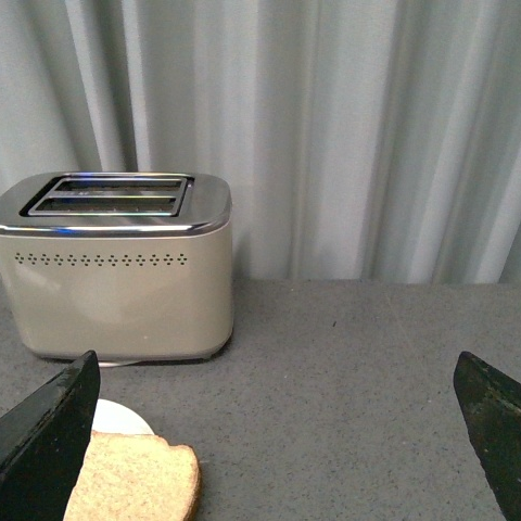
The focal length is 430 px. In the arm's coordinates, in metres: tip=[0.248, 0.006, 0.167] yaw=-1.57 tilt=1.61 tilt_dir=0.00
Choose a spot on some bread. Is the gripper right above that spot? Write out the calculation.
Bread: at (139, 478)
Where the gripper would land: below the picture
Offset right in the picture ≈ -0.092 m
Offset up in the picture ≈ 0.151 m
Picture right, in the arm's axes = (cos(yaw), sin(yaw)) = (cos(-1.57), sin(-1.57)) = (0.001, -1.000)
Picture up, in the arm's axes = (-sin(yaw), cos(yaw)) = (1.000, 0.001)
Move = offset right × picture right + offset up × picture up = -0.092 × (0.001, -1.000) + 0.151 × (1.000, 0.001) = (0.151, 0.092) m
Target = tip + move = (0.248, 0.006) + (0.151, 0.092) = (0.399, 0.098) m
Length of the move = √(0.151² + 0.092²) = 0.177 m
Lined up (within 0.02 m)? 0.177 ≥ 0.02, so no
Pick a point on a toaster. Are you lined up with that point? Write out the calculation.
Toaster: at (115, 261)
Where the gripper would land: below the picture
Offset right in the picture ≈ -0.127 m
Offset up in the picture ≈ 0.298 m
Picture right, in the arm's axes = (cos(yaw), sin(yaw)) = (cos(-1.57), sin(-1.57)) = (0.001, -1.000)
Picture up, in the arm's axes = (-sin(yaw), cos(yaw)) = (1.000, 0.001)
Move = offset right × picture right + offset up × picture up = -0.127 × (0.001, -1.000) + 0.298 × (1.000, 0.001) = (0.298, 0.127) m
Target = tip + move = (0.248, 0.006) + (0.298, 0.127) = (0.546, 0.133) m
Length of the move = √(0.298² + 0.127²) = 0.324 m
Lined up (within 0.02 m)? 0.324 ≥ 0.02, so no
